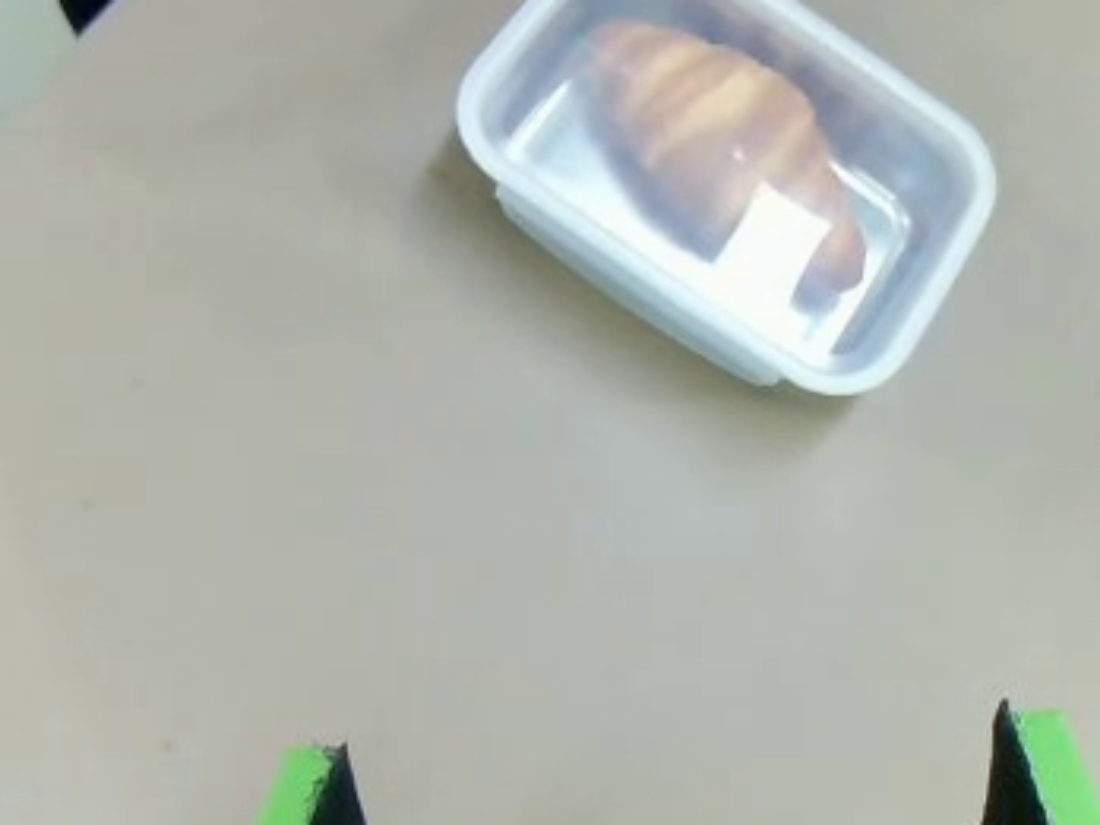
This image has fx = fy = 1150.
Can you tell whether the container located at 703,150 is broader than 4 inches? Return a boolean. -> true
length the container located at 703,150 please -> approximately 7.7 inches
